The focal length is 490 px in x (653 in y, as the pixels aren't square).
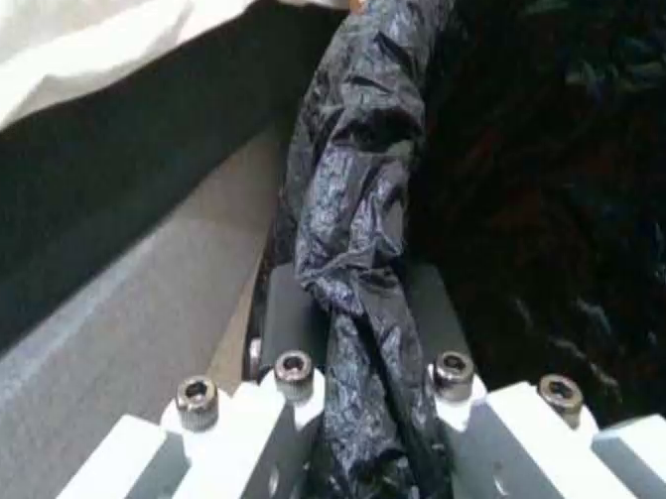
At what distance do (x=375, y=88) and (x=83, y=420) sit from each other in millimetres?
397

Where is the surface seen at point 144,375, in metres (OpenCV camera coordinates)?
(-0.194, 0.097, 0.487)

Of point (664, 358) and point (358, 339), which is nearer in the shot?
point (358, 339)

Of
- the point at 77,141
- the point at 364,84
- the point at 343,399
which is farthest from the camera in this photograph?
the point at 77,141

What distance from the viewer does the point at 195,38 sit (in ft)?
1.666

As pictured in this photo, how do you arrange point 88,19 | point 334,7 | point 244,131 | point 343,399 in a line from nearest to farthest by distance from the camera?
1. point 343,399
2. point 88,19
3. point 244,131
4. point 334,7

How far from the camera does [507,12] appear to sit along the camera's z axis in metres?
0.156

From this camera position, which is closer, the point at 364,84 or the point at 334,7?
the point at 364,84

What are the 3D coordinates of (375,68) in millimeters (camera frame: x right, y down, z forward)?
(10, -33, 118)

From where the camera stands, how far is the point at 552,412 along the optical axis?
0.081 m

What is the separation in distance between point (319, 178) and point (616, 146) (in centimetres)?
14.4

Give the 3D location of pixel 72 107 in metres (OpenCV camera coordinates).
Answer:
(-0.213, -0.087, 0.384)

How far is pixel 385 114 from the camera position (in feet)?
0.372

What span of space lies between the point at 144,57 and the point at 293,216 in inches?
13.17

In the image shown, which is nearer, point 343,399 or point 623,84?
point 343,399

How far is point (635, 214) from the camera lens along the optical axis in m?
0.206

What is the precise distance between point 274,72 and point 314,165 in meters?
0.586

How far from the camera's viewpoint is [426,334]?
105 millimetres

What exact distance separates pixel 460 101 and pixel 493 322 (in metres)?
0.086

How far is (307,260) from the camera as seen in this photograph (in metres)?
0.109

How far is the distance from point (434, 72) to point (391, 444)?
7.9 centimetres

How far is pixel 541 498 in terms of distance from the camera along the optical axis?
7.2cm

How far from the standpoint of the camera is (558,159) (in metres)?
0.199
